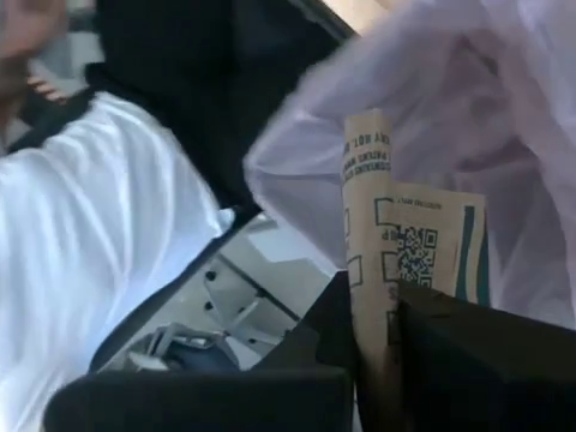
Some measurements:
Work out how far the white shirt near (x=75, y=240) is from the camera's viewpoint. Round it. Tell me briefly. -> Somewhere near 61 cm.
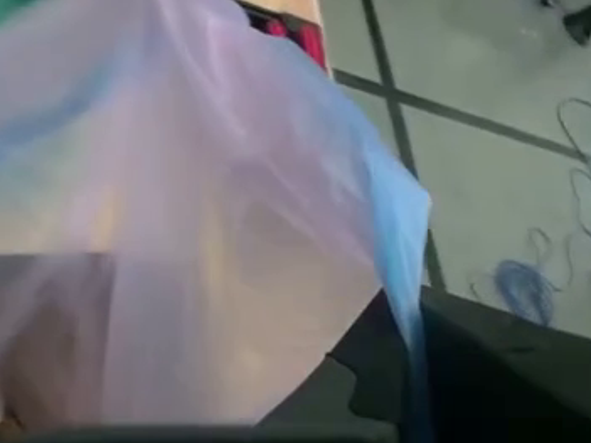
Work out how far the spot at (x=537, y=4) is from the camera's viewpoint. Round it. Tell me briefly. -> Somewhere near 351 cm.
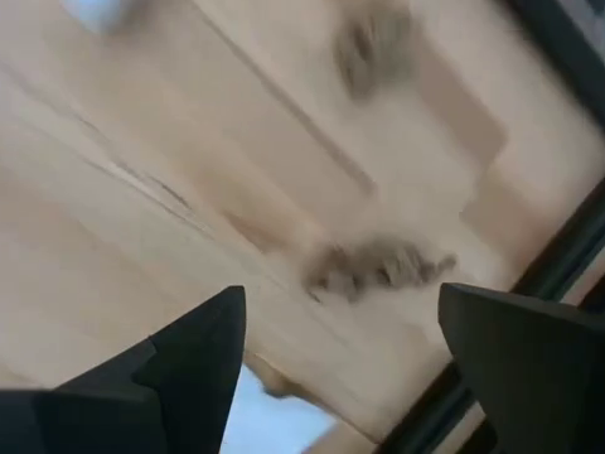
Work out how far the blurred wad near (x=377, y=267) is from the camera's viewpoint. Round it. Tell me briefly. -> Somewhere near 26 cm.
